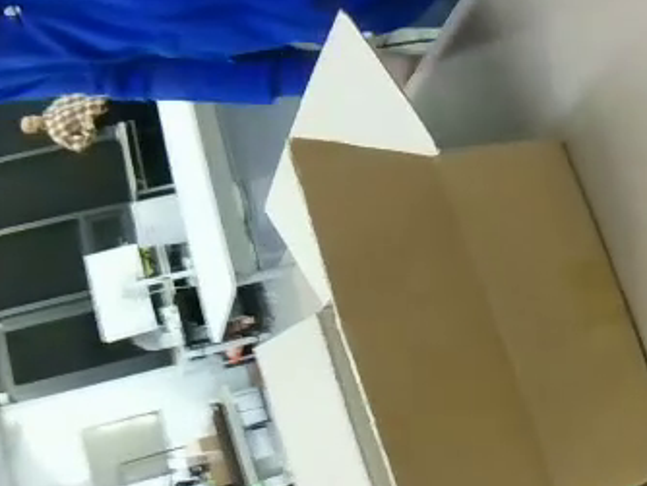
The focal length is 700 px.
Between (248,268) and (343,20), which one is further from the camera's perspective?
(248,268)

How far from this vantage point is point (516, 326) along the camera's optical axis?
0.409 meters

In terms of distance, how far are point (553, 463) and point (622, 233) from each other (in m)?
0.159

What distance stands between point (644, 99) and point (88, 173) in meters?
6.598

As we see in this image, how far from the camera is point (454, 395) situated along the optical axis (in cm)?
37.7

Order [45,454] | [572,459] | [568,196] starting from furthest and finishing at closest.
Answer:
[45,454]
[568,196]
[572,459]

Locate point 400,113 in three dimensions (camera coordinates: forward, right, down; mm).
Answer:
(468, 50, -88)

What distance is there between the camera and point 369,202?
404 millimetres

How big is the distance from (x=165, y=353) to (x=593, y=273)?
18.986 feet

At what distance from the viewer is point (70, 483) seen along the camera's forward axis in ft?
17.122

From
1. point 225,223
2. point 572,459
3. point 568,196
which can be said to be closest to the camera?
point 572,459

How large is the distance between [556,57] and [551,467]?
0.277 m

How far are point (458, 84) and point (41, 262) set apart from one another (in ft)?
19.601

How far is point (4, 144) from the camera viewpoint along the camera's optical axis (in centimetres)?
621.8

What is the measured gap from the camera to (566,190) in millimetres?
458

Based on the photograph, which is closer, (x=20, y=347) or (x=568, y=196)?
(x=568, y=196)

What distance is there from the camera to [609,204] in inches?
17.27

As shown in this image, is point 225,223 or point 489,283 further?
point 225,223

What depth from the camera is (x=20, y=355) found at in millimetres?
5579

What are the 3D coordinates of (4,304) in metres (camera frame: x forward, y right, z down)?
(5.709, -2.795, 0.481)

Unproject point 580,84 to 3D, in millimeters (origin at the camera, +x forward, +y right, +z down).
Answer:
(443, 169, -110)

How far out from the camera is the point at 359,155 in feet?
1.351

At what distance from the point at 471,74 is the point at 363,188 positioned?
21.9 centimetres
